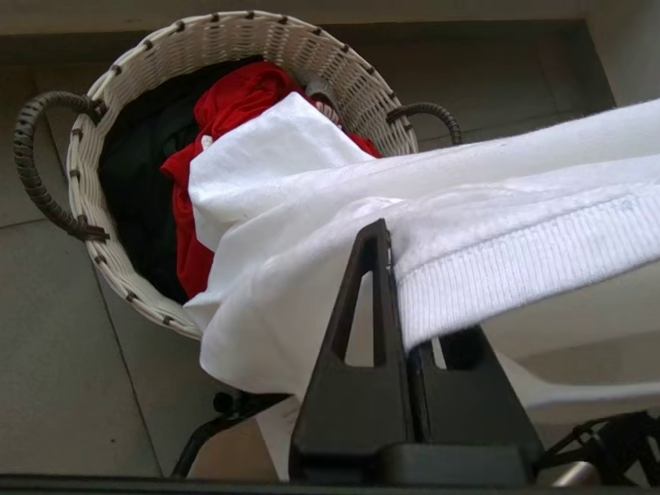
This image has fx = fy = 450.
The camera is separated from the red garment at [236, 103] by 0.506 m.
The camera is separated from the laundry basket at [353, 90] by 0.573 m.
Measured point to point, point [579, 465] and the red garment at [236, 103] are 0.510 m apart.
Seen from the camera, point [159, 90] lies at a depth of 0.514 m.
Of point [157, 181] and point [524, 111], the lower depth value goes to point [157, 181].
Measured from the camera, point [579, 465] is 0.407 m away.
